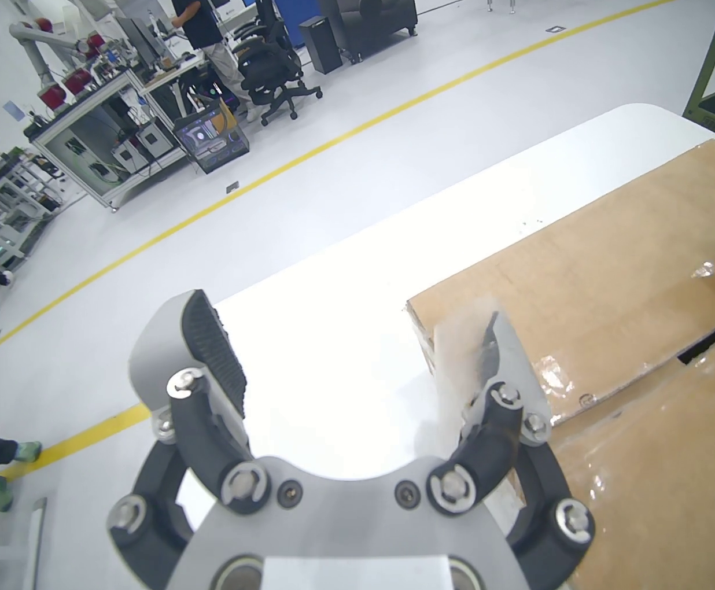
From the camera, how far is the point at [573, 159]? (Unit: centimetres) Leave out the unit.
45.8
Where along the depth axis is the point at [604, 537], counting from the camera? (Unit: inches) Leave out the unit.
4.4
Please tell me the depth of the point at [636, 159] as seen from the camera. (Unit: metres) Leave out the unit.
0.418
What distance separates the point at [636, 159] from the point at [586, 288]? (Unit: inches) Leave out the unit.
17.1
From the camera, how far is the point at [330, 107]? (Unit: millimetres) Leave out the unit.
2516
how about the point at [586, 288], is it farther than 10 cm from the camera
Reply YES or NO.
YES
